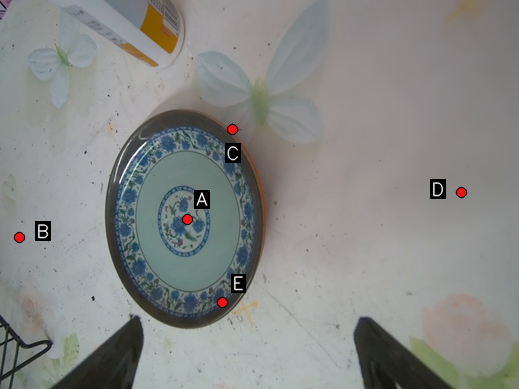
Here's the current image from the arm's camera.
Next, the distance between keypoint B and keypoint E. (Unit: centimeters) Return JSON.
{"answer_cm": 33.1}
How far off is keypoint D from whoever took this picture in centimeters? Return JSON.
{"answer_cm": 13.2}
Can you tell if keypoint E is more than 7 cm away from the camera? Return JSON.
{"answer": true}
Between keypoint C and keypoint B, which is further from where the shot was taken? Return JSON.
{"answer": "keypoint B"}
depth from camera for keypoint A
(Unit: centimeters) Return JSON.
{"answer_cm": 17.3}
